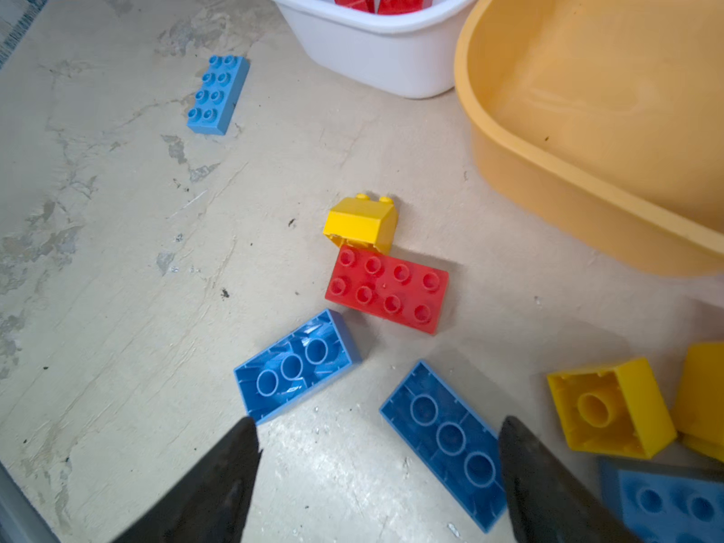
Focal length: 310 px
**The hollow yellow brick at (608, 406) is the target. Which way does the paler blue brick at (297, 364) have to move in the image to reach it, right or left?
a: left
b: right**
b

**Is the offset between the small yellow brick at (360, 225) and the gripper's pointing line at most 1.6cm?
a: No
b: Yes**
a

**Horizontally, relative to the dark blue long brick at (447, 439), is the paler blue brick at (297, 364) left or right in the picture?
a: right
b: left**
b

